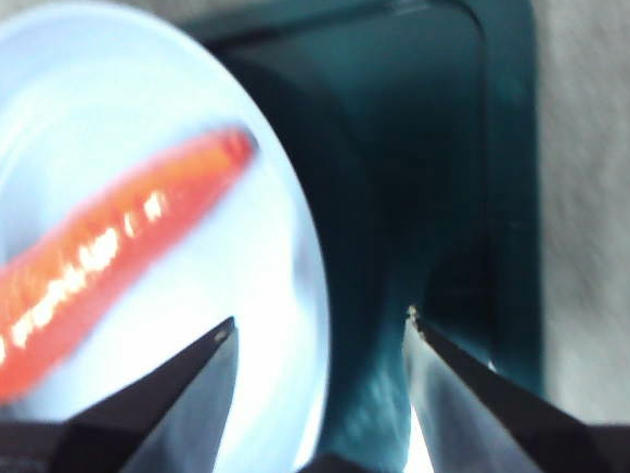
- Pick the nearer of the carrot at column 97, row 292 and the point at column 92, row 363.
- The carrot at column 97, row 292.
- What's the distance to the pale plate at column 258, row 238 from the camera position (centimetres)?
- 15.9 cm.
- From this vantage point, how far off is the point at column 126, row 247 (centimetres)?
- 15.8 cm.
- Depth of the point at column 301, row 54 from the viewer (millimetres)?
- 152 mm.
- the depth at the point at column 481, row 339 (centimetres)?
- 13.8 cm.
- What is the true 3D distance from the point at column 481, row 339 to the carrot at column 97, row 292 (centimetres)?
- 12.3 cm.
